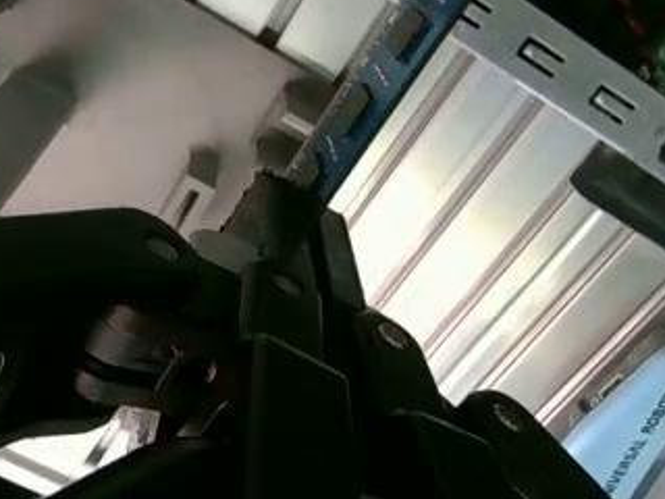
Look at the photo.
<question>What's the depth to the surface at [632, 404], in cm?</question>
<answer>~41.1 centimetres</answer>
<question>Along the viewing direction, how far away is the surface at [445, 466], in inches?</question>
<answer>~3.8 inches</answer>
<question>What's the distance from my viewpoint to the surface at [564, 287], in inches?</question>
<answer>~17.0 inches</answer>
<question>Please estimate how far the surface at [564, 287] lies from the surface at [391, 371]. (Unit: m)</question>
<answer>~0.327 metres</answer>
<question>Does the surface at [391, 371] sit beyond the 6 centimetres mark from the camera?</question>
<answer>Yes</answer>
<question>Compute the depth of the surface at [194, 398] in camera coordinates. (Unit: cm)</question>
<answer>~11.2 centimetres</answer>
